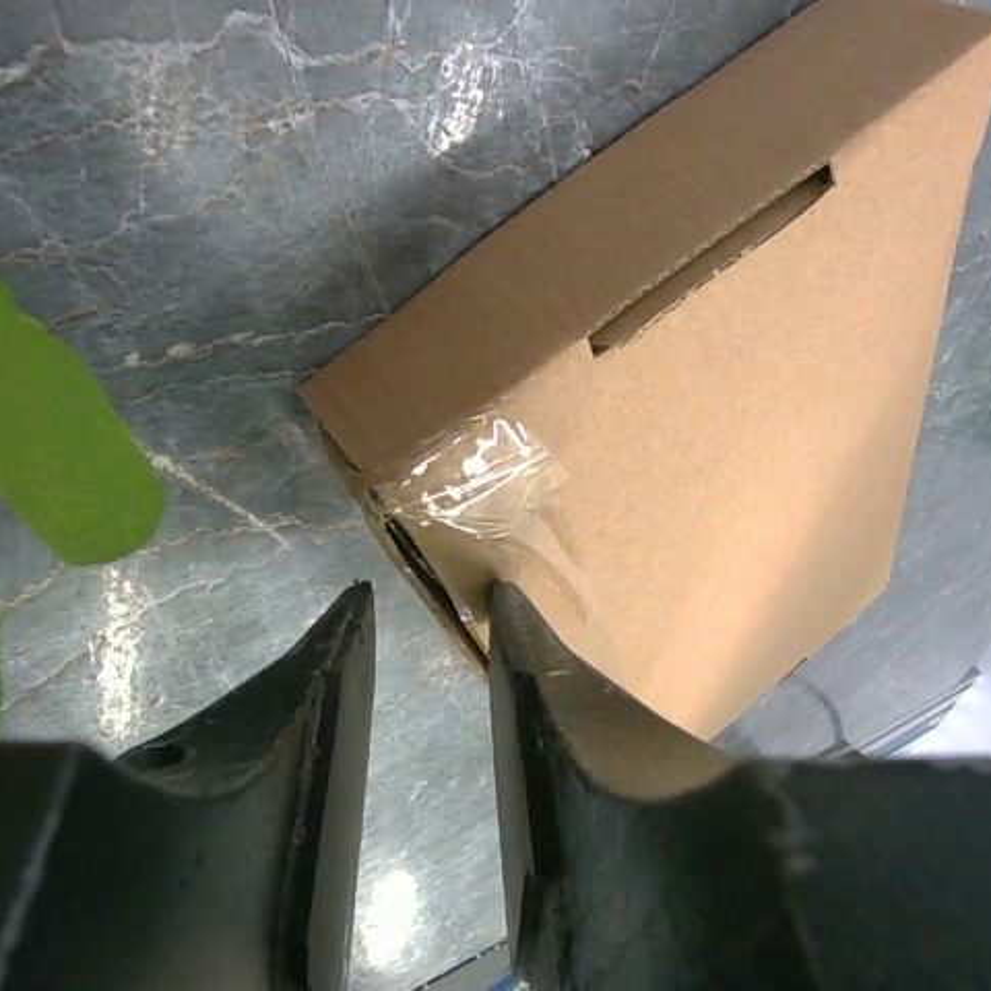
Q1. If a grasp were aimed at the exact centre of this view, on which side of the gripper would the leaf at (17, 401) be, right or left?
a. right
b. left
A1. b. left

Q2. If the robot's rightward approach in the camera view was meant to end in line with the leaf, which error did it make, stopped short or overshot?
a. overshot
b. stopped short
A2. a. overshot

